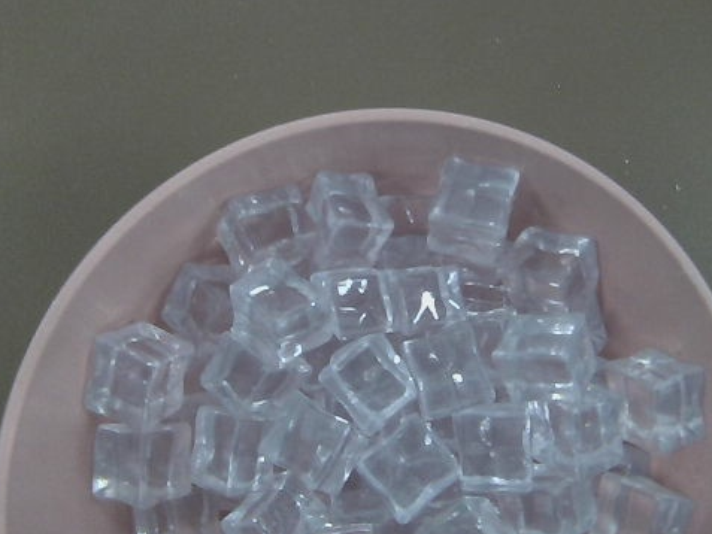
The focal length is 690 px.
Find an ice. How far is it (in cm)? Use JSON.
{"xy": [638, 528], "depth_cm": 21.0}
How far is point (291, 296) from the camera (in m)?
0.214
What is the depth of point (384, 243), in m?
0.218
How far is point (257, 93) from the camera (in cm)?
27.6
